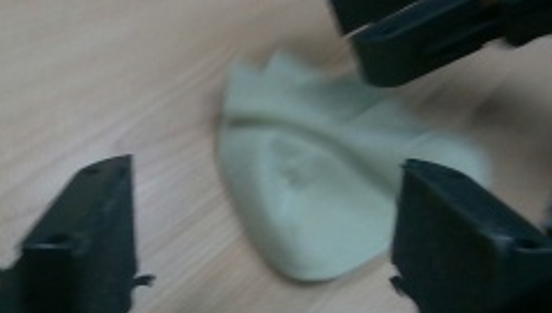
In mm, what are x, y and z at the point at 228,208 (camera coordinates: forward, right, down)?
(158, -15, 17)

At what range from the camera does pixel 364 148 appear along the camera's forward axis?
0.613 feet

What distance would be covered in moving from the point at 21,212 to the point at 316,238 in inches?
3.39

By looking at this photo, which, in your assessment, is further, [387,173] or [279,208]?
[387,173]

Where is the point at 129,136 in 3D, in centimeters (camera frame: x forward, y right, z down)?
(16.1, -4.8, -0.6)

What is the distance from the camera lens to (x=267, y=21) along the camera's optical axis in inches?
9.43

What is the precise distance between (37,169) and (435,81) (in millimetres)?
196

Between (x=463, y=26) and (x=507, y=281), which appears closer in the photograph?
(x=507, y=281)

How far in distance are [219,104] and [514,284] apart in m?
0.135

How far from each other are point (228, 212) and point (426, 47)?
0.081 metres

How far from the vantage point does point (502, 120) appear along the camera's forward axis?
0.858ft

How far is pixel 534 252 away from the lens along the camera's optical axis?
69 millimetres

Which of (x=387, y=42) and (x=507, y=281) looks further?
(x=387, y=42)

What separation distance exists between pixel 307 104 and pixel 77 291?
0.138 meters

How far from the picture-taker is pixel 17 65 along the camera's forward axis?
16.2 centimetres

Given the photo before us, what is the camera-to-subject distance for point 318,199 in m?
0.171

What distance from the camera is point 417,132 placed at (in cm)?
21.6

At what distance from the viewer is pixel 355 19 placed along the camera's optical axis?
0.193m

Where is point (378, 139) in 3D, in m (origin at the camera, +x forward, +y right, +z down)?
(0.195, 0.038, -0.006)

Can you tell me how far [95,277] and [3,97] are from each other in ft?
0.351

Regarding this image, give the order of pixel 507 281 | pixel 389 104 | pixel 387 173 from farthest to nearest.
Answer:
pixel 389 104 → pixel 387 173 → pixel 507 281

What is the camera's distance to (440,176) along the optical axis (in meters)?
0.093

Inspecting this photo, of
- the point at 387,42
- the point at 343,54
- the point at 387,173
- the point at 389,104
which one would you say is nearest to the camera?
the point at 387,42
